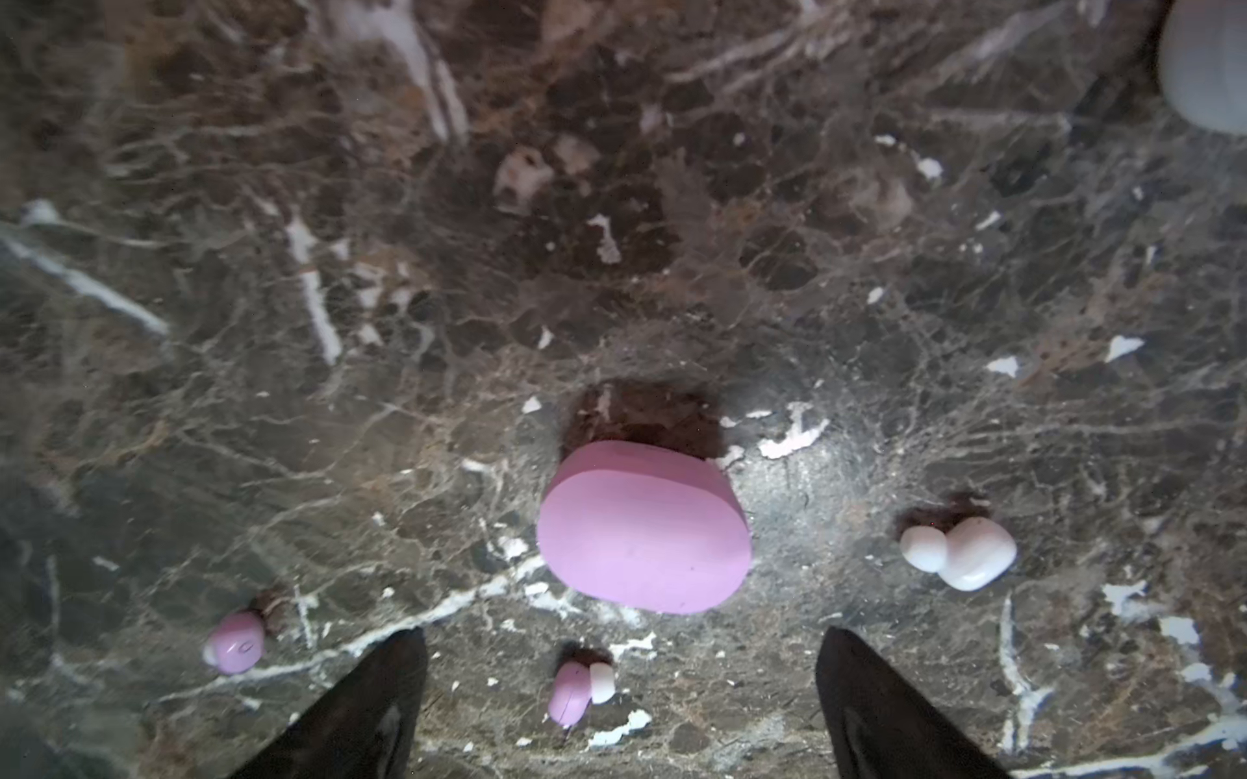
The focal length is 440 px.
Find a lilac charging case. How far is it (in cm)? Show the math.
Pixel: (643, 531)
Edge pixels: (541, 507), (751, 547)
Size in pixels = √((751 - 541)² + (547 - 507)²) = 214 px
Physical size ≈ 5.7 cm
Distance from the camera = focal length · physical size / size in pixels = 440 · 5.7 / 214 = 11.7 cm
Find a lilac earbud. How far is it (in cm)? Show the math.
Pixel: (236, 642)
Edge pixels: (217, 627), (258, 659)
Size in pixels = √((258 - 217)² + (659 - 627)²) = 52 px
Physical size ≈ 1.9 cm
Distance from the camera = focal length · physical size / size in pixels = 440 · 1.9 / 52 = 16.1 cm
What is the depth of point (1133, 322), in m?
0.113
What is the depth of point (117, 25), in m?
0.110
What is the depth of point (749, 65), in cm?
10.2
